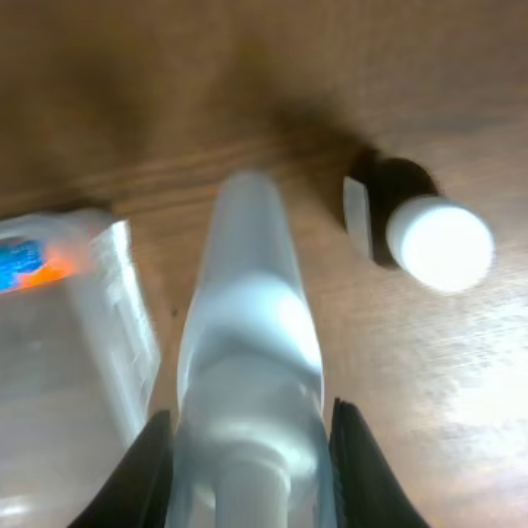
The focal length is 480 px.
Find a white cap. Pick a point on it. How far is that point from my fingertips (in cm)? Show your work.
Where the fingertips would meet: at (223, 436), depth ≈ 9.5 cm
White cap: at (439, 236), depth ≈ 16.6 cm
Forward = object depth - fingertip depth = 16.6 - 9.5 = 7.1 cm
Right of the fingertips ≈ 7.5 cm
Down from the fingertips ≈ -4.4 cm
Distance = sqrt(forward^2 + right^2 + down^2) = sqrt(7.1^2 + 7.5^2 + (-4.4)^2) = 11.2 cm
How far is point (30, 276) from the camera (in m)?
0.263
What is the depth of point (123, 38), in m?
0.257
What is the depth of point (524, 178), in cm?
26.6
